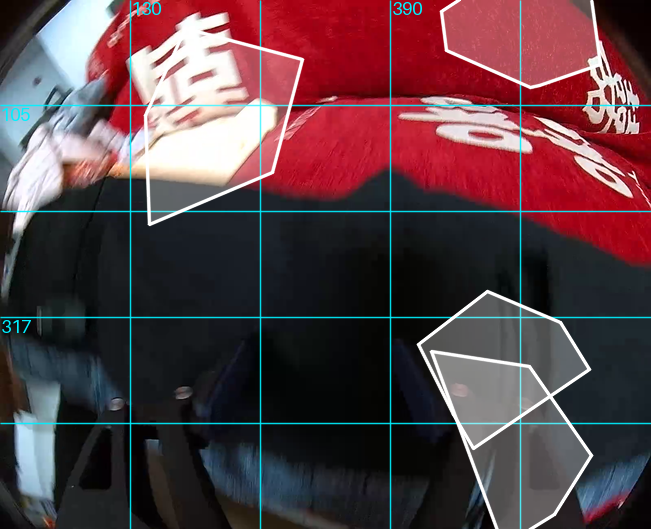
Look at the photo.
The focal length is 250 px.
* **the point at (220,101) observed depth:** 40.8 centimeters
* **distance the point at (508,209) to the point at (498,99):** 28.1 centimeters
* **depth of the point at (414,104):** 29.0 centimeters
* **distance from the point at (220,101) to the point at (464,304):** 56.5 centimeters
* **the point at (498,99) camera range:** 24.2 centimeters
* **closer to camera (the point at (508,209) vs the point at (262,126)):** the point at (508,209)
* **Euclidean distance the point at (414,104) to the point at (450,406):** 38.7 centimeters
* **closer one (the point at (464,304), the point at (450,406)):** the point at (450,406)
